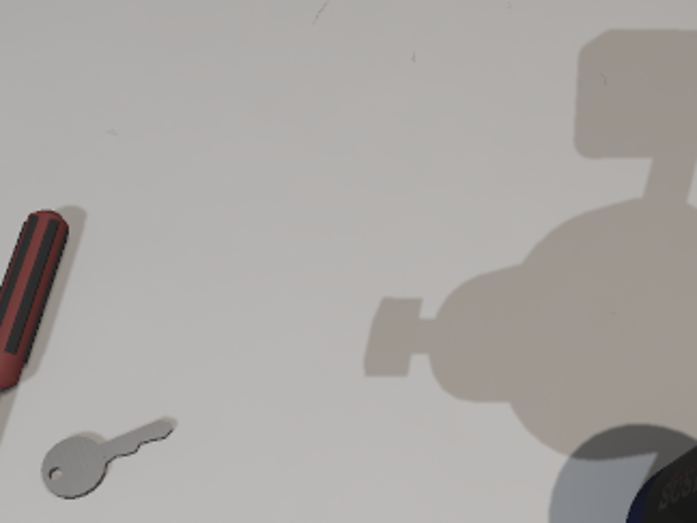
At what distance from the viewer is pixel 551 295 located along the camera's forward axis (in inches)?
11.94

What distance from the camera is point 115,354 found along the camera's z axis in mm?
281

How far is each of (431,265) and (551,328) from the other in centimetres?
5.2

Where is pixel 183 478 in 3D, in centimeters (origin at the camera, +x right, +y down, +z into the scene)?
(-5.3, 7.1, 26.1)

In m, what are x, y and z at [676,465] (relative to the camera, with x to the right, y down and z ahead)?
(0.102, 0.064, 0.240)

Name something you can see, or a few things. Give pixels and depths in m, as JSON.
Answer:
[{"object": "key", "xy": [93, 459], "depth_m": 0.259}]

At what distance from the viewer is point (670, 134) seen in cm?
34.8

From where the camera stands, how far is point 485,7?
380 millimetres

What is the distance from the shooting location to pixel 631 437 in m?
0.277

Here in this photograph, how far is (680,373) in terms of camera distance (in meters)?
0.290

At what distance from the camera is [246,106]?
0.339 metres

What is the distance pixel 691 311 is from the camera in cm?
30.4
